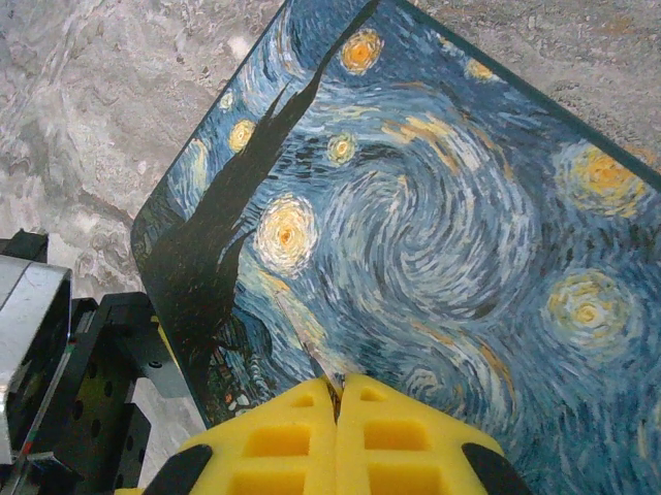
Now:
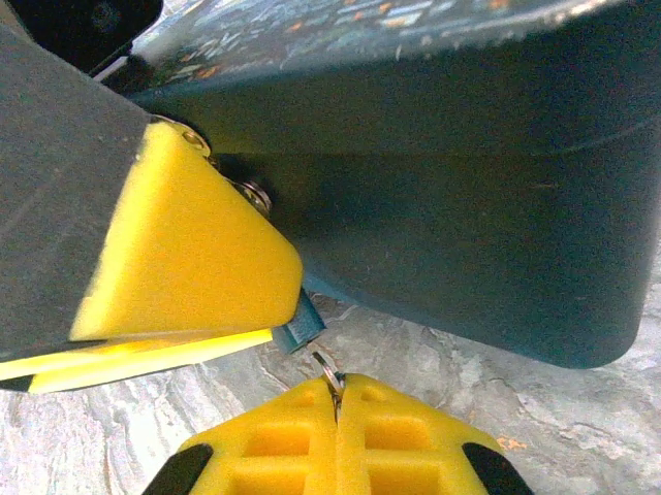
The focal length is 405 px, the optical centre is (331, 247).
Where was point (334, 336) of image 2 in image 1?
hidden
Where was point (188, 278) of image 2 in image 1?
out of view
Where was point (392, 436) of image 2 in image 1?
moved
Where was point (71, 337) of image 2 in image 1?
out of view
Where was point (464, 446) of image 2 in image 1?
on the gripper
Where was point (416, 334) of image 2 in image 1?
hidden
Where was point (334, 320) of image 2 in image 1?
hidden
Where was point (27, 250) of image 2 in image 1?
out of view
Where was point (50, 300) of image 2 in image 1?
out of view
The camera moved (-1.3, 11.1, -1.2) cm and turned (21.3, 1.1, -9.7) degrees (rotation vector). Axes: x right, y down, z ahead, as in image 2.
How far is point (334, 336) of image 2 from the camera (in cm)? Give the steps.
Match in image 1: hidden, so can't triangulate
Depth by eye ≈ 14.6 cm
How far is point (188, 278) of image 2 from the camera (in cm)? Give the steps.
Match in image 1: out of view, so can't triangulate
Depth by eye ≈ 6.4 cm
